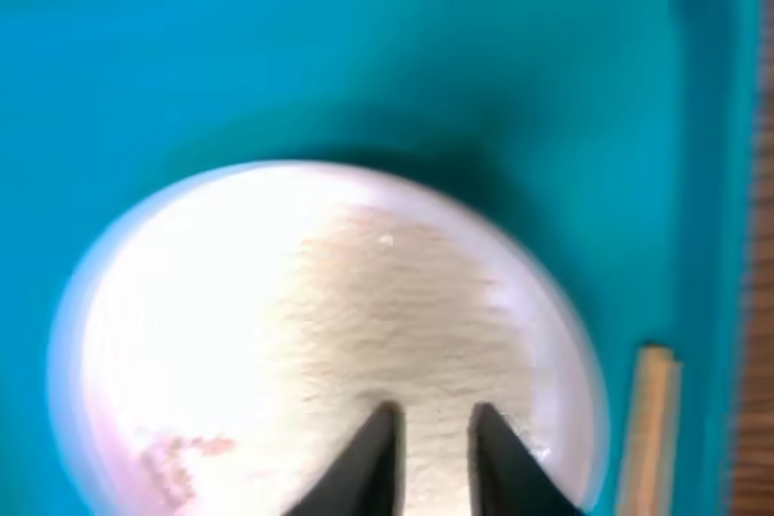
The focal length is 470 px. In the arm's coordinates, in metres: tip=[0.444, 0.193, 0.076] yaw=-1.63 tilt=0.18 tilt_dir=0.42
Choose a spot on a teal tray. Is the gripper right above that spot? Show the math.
Teal tray: pixel (561, 108)
Spot straight below the gripper: (449, 318)
Error right in the image ≈ 0.034 m
Error up in the image ≈ 0.064 m
Image right, in the arm's axes = (cos(yaw), sin(yaw)) = (cos(-1.63), sin(-1.63)) = (-0.059, -0.998)
Image up, in the arm's axes = (-sin(yaw), cos(yaw)) = (0.998, -0.059)
Move = error right × image right + error up × image up = 0.034 × (-0.059, -0.998) + 0.064 × (0.998, -0.059) = (0.062, -0.038) m
Goal = tip + move = (0.444, 0.193) + (0.062, -0.038) = (0.506, 0.155) m
Length of the move = √(0.062² + (-0.038)²) = 0.073 m
Lined up (within 0.02 m)? 0.073 ≥ 0.02, so no
